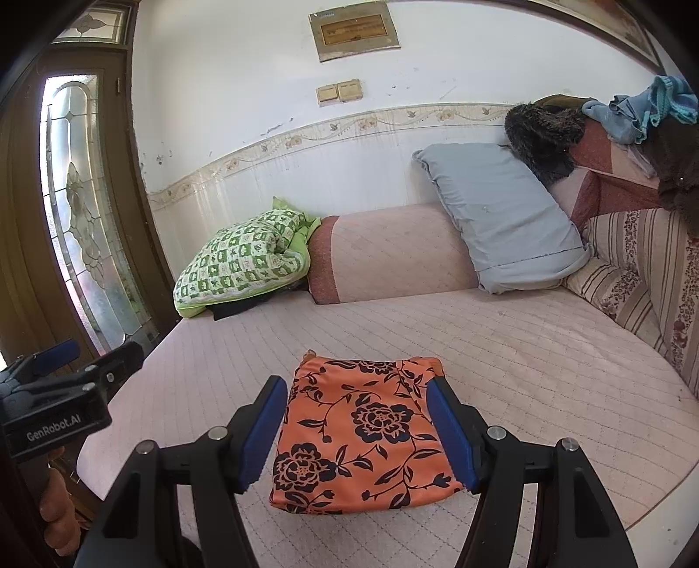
[request] Give a pixel on the pink quilted bed, and its distance along the optical axis in millimetres. It may not be in the frame, in which case answer 'none'.
[reply] [524, 358], 427 mm
